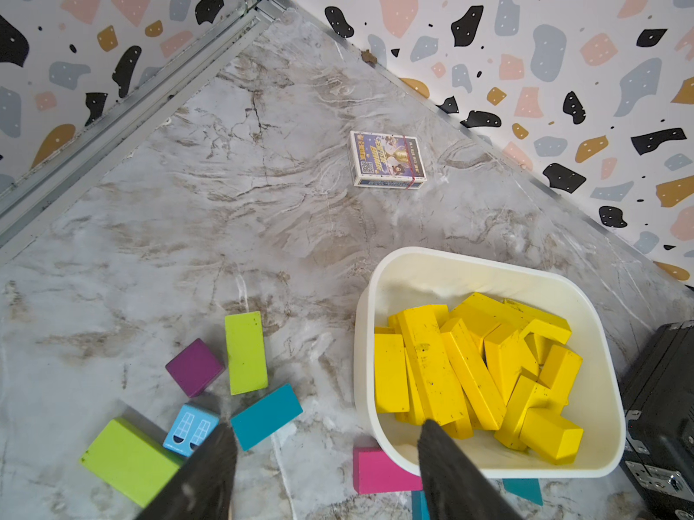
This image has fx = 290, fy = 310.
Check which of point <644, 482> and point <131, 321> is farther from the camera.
point <644, 482>
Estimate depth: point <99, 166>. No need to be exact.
10 inches
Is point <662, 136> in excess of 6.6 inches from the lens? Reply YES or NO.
YES
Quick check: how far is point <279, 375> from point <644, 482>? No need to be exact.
14 inches
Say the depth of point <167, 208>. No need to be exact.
10 inches
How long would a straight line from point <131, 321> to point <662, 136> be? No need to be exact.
24 inches
